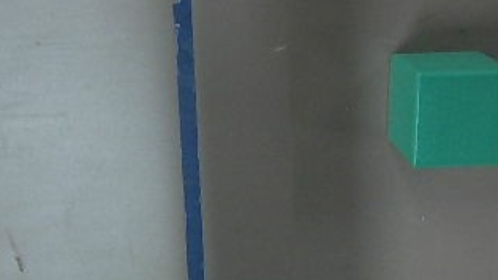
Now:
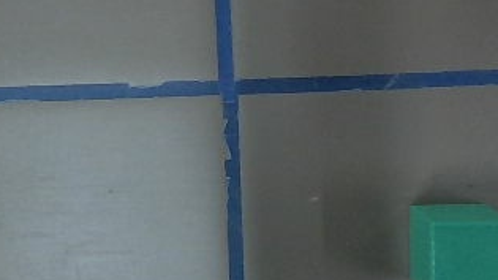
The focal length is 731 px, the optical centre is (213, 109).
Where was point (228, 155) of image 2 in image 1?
out of view
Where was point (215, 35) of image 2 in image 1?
out of view
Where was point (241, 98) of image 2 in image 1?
out of view
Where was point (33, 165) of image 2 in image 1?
out of view
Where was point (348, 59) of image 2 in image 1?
out of view
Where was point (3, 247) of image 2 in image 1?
out of view
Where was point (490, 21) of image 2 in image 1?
out of view
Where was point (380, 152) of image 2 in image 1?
out of view
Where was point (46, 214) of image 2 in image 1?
out of view
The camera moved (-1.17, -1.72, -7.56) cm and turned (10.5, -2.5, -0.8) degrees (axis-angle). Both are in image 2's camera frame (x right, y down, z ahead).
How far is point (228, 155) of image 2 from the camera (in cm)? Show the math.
In image 1: out of view, so can't triangulate
Estimated depth ≈ 47.2 cm
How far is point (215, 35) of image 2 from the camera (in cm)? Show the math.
In image 1: out of view, so can't triangulate
Estimated depth ≈ 46.5 cm
